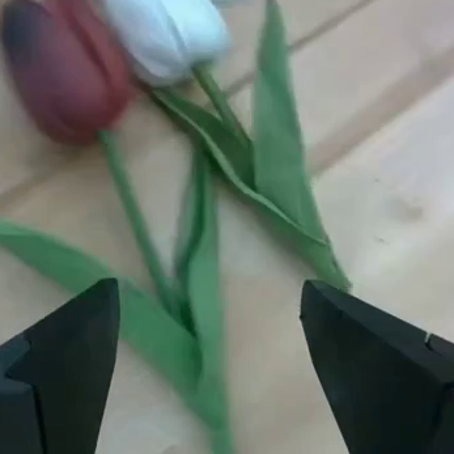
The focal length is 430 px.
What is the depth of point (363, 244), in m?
0.155
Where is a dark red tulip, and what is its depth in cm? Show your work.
Pixel: (63, 55)
Edges: (15, 87), (112, 34)
Apparent size = √((112 - 15)² + (87 - 34)²) = 111 px
Actual size ≈ 3.4 cm
Depth = focal length × actual size / apparent size = 430 × 3.4 / 111 = 13.2 cm
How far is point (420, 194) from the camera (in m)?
0.160
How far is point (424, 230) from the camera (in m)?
0.160
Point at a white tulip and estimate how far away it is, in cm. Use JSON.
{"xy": [165, 18], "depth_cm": 13.1}
